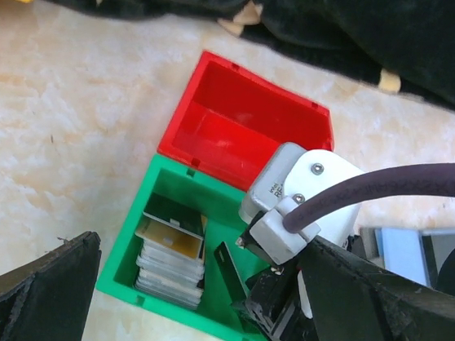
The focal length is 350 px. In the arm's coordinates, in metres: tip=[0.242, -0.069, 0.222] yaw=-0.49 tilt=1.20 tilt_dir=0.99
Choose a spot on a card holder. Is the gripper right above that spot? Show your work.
Card holder: pixel (404, 253)
Going straight down, the gripper lands at: (158, 274)
Offset right in the image ≈ 0.290 m
Offset up in the image ≈ 0.037 m
Image right, in the arm's axes = (cos(yaw), sin(yaw)) = (cos(-0.49), sin(-0.49)) = (0.882, -0.471)
Image up, in the arm's axes = (-sin(yaw), cos(yaw)) = (0.471, 0.882)
Move = offset right · image right + offset up · image up = 0.290 · (0.882, -0.471) + 0.037 · (0.471, 0.882) = (0.273, -0.104) m
Target = tip + move = (0.242, -0.069) + (0.273, -0.104) = (0.515, -0.173) m
Distance to move = √(0.273² + (-0.104)²) = 0.292 m
Lined up (within 0.02 m)? 0.292 ≥ 0.02, so no
